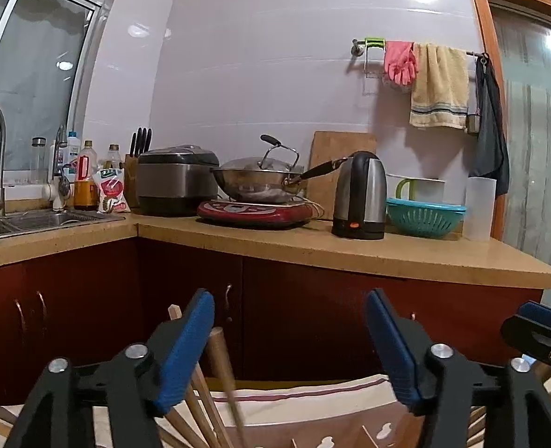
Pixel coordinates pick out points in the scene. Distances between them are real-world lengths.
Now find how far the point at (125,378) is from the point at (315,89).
1.241 m
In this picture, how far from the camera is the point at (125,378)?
0.063 m
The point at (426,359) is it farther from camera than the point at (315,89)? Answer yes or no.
No
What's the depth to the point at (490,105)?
0.796 m
